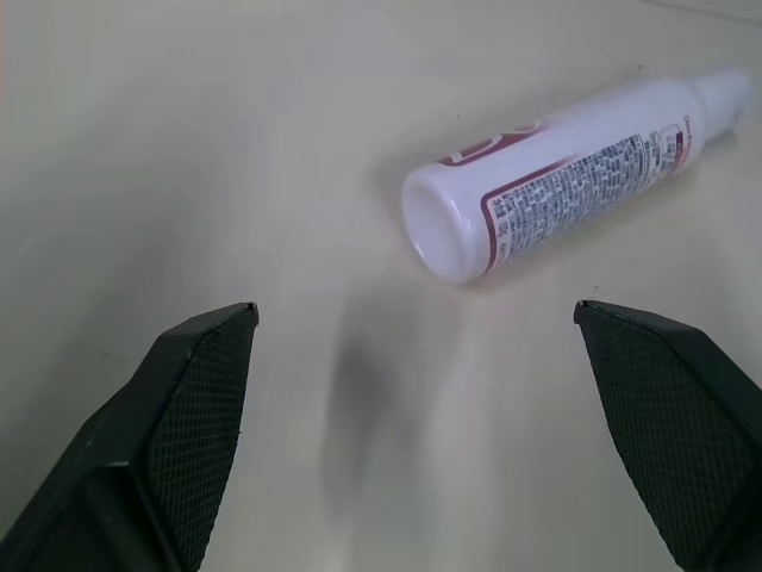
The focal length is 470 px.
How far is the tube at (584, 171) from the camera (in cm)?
16.2
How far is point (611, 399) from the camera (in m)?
0.089
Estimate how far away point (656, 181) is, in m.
0.178
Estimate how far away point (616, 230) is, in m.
0.185
